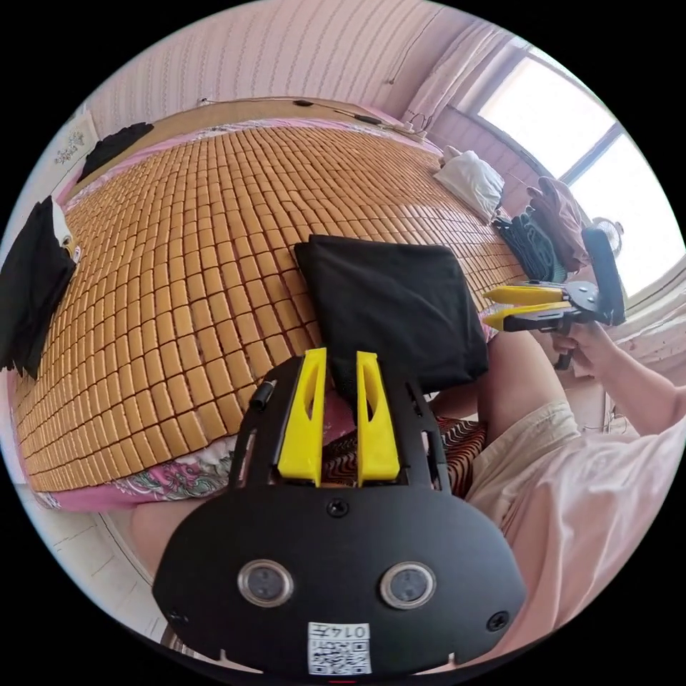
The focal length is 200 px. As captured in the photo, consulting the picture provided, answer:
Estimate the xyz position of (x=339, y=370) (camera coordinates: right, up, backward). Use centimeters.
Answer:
(-0.7, -2.2, -21.3)

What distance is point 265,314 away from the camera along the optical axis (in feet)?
0.70

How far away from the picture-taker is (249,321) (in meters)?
0.21

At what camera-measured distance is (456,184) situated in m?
0.47

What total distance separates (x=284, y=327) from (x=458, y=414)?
47.6 centimetres

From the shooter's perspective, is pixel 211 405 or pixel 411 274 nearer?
pixel 211 405

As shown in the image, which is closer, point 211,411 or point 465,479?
point 211,411

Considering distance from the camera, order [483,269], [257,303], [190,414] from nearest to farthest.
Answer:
[190,414] < [257,303] < [483,269]

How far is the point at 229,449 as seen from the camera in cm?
17.1

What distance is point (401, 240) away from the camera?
32.1cm

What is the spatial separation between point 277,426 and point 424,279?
11.54 inches

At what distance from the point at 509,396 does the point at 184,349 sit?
0.47m

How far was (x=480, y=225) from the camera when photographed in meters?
0.48

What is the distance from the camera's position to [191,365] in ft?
0.58

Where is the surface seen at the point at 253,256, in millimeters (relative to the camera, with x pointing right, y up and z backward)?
(-120, 120, -229)

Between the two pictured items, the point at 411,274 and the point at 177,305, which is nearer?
the point at 177,305

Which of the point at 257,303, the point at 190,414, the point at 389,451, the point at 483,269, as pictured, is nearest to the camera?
the point at 389,451

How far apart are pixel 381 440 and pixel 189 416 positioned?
0.646ft

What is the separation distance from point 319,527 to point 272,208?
373mm

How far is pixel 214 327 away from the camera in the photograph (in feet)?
0.64

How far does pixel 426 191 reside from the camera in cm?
44.4

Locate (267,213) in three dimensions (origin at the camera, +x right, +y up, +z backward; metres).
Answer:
(-0.122, 0.213, -0.258)

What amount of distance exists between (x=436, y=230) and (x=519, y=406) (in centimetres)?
38.1
